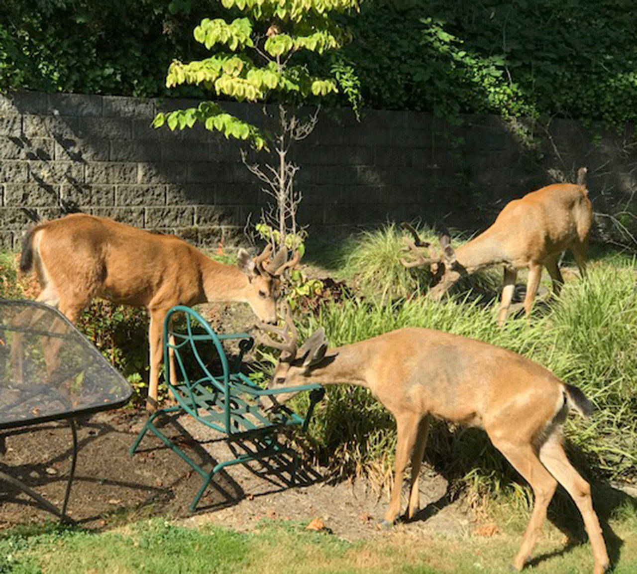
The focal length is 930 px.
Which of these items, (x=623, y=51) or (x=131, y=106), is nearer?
(x=131, y=106)

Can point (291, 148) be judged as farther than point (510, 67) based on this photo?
No

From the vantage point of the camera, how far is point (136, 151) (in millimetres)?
12016

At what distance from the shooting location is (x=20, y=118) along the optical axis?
11125 millimetres

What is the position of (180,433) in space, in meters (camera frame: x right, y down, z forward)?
(-1.12, 1.18, 7.54)

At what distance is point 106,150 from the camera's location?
38.6 feet

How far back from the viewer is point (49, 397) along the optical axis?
579 cm

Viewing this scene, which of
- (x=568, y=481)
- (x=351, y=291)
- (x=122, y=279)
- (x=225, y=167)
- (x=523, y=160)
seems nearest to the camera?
(x=568, y=481)

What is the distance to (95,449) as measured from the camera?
7156mm

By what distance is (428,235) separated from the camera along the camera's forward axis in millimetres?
12672

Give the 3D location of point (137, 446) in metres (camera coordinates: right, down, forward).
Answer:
(-1.40, 1.23, 7.18)

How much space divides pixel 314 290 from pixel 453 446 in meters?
2.44

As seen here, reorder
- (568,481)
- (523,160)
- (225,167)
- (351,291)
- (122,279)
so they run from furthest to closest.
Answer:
1. (523,160)
2. (225,167)
3. (351,291)
4. (122,279)
5. (568,481)

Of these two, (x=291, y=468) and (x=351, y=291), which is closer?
(x=291, y=468)

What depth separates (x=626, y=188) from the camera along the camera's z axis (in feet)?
54.2

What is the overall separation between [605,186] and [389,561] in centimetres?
1170

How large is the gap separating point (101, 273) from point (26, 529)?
2.66 metres

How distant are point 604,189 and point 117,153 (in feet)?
28.5

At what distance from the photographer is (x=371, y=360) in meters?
6.80

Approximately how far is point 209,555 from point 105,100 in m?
7.43

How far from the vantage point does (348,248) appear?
41.2ft

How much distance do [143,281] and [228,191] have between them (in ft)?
16.2

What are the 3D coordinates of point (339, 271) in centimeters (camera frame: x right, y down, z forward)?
(27, -20, 1195)
